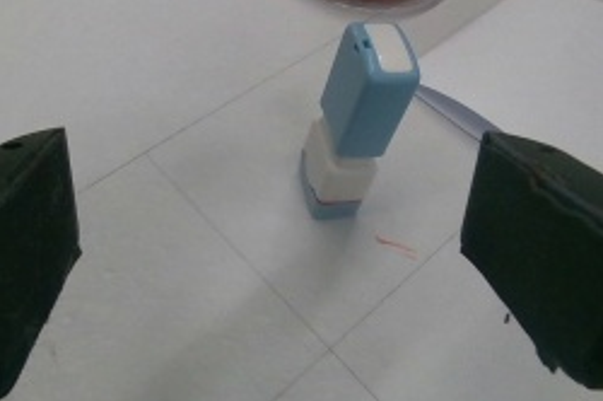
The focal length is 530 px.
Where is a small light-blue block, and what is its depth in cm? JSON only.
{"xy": [372, 83], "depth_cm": 12.5}
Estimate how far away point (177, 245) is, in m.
0.166
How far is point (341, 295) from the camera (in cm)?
15.8
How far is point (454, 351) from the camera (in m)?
0.150
